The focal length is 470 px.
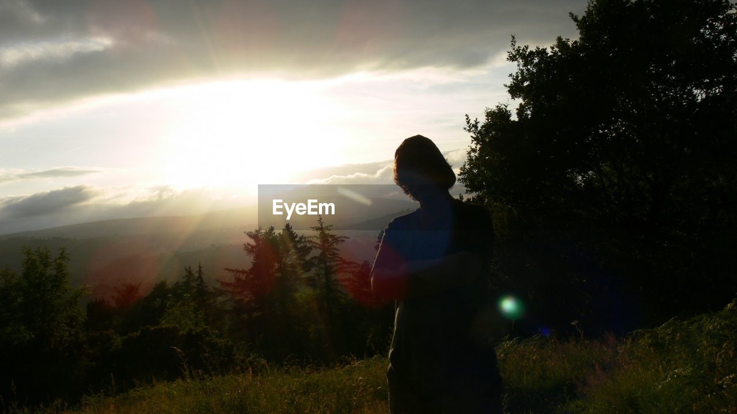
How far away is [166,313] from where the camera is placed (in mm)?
47500

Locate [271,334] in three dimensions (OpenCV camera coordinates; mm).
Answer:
(-8453, 11112, 40844)

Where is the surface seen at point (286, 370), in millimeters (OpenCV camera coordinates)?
(-1542, 3079, 8812)

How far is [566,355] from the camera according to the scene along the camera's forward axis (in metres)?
7.28

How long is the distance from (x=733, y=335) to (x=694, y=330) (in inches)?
42.3

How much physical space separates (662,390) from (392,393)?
375 cm

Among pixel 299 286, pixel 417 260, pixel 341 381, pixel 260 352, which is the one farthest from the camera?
pixel 299 286

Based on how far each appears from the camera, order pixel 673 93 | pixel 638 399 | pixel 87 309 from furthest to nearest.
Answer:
1. pixel 87 309
2. pixel 673 93
3. pixel 638 399

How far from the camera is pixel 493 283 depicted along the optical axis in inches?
864

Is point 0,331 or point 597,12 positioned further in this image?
point 0,331

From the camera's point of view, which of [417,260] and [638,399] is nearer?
[417,260]

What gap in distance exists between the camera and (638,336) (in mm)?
7027

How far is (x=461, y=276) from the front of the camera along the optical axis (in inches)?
81.1

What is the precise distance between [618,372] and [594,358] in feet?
3.86

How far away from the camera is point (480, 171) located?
1834cm

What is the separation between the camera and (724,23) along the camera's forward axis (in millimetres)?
15180

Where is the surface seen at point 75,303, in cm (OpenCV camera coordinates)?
(-3308, 1090, 5297)

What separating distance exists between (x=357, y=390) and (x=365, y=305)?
36.5m

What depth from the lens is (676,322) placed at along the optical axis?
21.9 feet

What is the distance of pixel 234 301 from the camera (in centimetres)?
4362

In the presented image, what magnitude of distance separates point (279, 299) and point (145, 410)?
123 feet

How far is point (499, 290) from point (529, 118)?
8.76 meters

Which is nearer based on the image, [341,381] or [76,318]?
[341,381]
